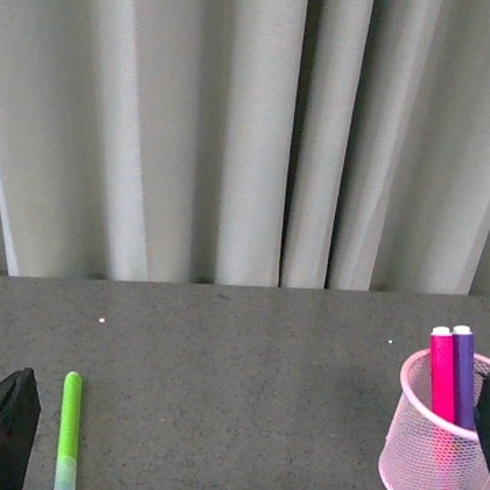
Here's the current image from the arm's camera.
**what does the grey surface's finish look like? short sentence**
It's grey with fine dark speckles.

**How much distance separates the camera from the cup at pixel (433, 462)? [cm]**
37.1 cm.

**Tell me how to nudge the arm so it's aiming right at the cup at pixel (433, 462). [cm]**
Right: 15.0 cm, down: 22.6 cm.

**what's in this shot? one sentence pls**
A green marker lies on a speckled grey surface, with a pink mesh holder containing pink and purple markers on the right and a pale curtain behind.

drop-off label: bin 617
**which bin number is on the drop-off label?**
Bin 617

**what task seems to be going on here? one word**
Tidying

